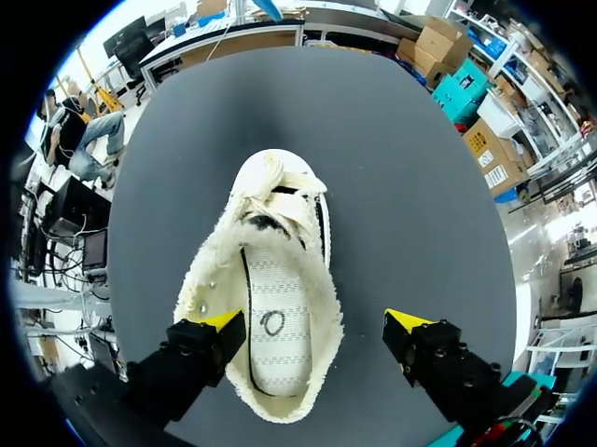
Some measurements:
Q1. Estimate the true distance between the spot at pixel (271, 363) and the spot at pixel (451, 275). Roughly is fine. Write numbers in words.
A1. Ten inches.

Q2. Is it the spot at pixel (451, 275) or the spot at pixel (271, 363) that's closer to the camera?
A2. The spot at pixel (271, 363).

Q3. How far off is the spot at pixel (354, 208) from whoever took this picture? Roughly is fine. Write numbers in words.
A3. Nine inches.

Q4. How do the spot at pixel (278, 103) and the spot at pixel (415, 264) compare, which is closer to the camera?
A4. The spot at pixel (415, 264).

